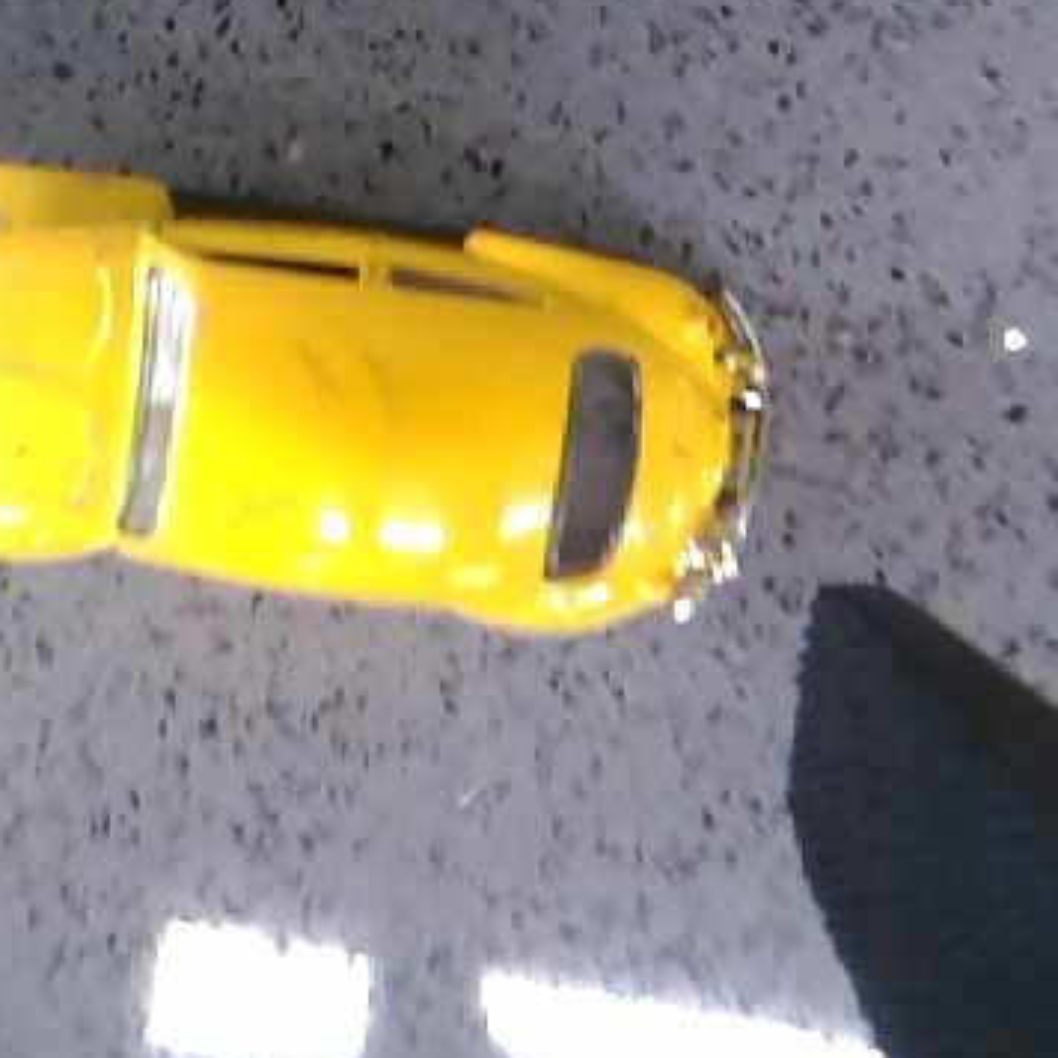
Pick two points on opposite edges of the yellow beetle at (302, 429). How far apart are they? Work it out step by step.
Actual size ~ 4.3 cm
Edges: (281, 587), (330, 227)
Size in pixels = sqrt((330 - 281)**2 + (587 - 227)**2) = 363 px
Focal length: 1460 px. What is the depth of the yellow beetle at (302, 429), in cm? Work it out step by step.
Depth = focal length * actual size / size in pixels = 1460 * 4.3 / 363 = 17.3 cm
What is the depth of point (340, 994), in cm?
20.6
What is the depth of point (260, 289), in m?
0.167
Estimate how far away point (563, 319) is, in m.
0.173
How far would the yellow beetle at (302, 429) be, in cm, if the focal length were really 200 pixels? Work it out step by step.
Depth = focal length * actual size / size in pixels = 200 * 4.3 / 363 = 2.4 cm
